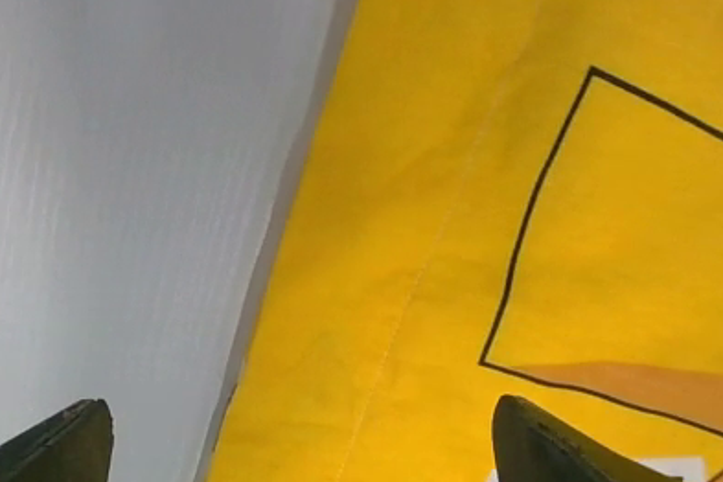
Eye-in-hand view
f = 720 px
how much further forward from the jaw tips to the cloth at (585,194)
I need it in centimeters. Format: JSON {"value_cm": 7.3}
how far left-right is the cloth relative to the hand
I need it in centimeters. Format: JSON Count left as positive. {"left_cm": -7.8}
